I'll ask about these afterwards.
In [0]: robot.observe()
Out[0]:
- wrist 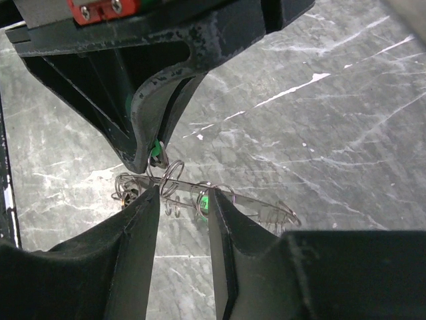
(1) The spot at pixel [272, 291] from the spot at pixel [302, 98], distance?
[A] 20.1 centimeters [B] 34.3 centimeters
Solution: [B] 34.3 centimeters
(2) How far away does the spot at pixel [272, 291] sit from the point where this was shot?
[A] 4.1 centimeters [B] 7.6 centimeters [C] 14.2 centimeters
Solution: [A] 4.1 centimeters
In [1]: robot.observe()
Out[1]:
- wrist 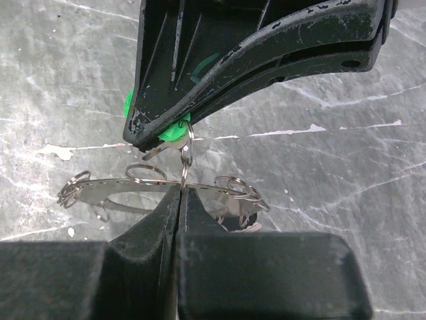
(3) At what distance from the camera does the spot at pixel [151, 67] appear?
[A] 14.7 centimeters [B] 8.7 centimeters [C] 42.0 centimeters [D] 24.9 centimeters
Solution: [A] 14.7 centimeters
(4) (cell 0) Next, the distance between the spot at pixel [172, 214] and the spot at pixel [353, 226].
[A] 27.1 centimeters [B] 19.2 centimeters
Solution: [B] 19.2 centimeters
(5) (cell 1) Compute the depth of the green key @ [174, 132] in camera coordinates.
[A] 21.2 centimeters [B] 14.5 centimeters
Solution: [B] 14.5 centimeters
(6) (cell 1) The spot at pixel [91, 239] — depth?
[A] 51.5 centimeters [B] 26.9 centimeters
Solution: [B] 26.9 centimeters
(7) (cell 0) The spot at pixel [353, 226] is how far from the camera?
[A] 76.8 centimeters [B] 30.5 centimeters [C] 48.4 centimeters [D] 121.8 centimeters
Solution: [B] 30.5 centimeters
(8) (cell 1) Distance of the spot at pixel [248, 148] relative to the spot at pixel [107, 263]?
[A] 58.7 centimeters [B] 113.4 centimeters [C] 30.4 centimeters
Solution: [C] 30.4 centimeters
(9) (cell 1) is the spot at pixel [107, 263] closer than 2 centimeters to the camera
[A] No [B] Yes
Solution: [A] No
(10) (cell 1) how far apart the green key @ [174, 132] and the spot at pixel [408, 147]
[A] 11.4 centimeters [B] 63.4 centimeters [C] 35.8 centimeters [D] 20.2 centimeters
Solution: [C] 35.8 centimeters
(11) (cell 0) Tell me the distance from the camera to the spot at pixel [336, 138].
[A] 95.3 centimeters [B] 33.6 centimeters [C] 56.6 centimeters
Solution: [B] 33.6 centimeters
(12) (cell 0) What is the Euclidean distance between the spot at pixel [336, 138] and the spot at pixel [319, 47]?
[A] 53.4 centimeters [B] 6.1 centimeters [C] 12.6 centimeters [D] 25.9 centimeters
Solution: [C] 12.6 centimeters
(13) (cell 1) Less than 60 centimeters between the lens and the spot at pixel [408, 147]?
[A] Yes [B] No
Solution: [A] Yes
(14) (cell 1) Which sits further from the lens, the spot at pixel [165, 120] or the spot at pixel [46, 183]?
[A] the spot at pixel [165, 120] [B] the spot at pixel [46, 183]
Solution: [B] the spot at pixel [46, 183]
